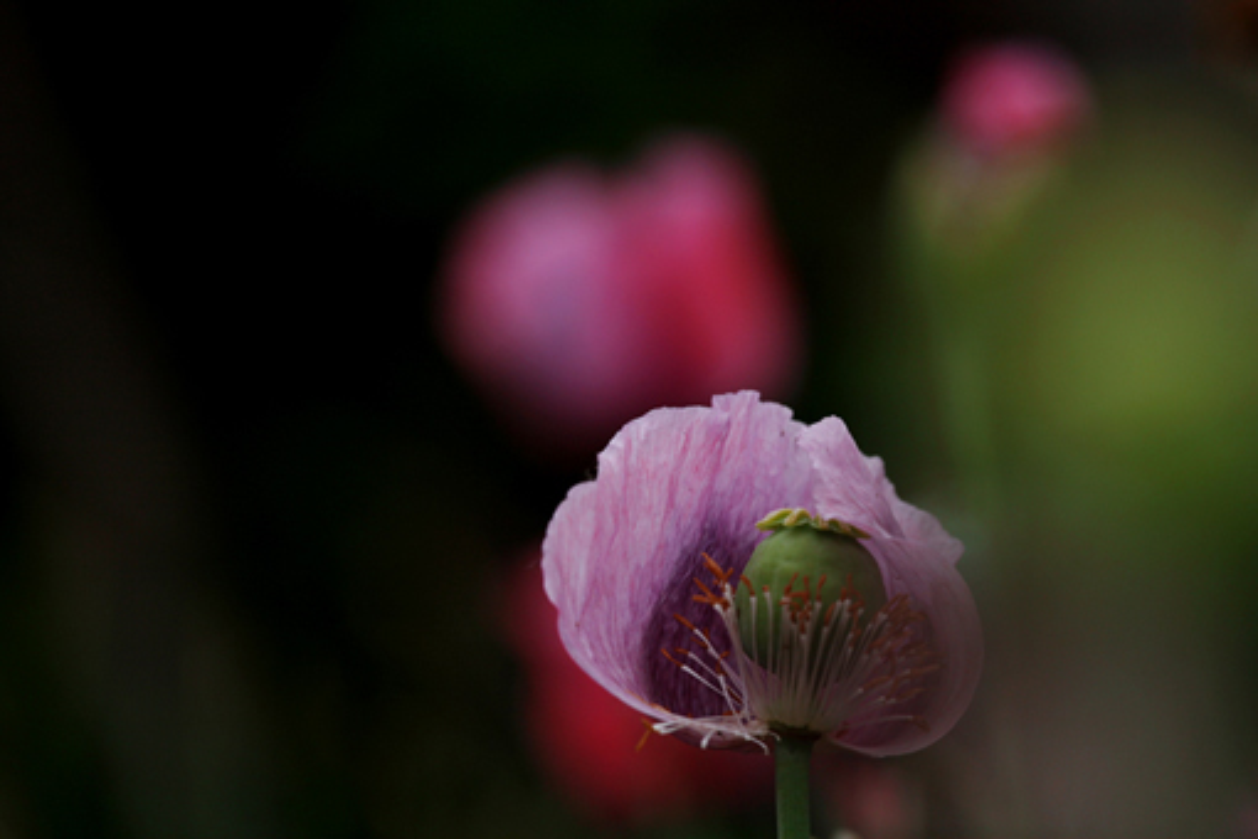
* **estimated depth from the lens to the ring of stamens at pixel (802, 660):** 13.3 inches
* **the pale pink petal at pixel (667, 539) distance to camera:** 13.5 inches
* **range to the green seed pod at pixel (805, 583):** 13.0 inches
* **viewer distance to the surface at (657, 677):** 13.9 inches
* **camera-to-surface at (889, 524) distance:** 13.0 inches
